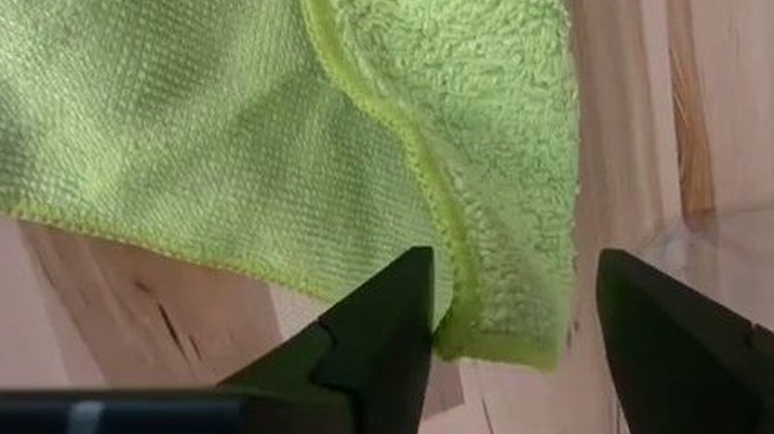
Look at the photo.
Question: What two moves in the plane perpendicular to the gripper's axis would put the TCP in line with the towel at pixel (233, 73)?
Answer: You'd move 6.0 centimetres to the left and 3.4 centimetres up.

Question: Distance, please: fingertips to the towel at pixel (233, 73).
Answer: I estimate 7.3 centimetres.

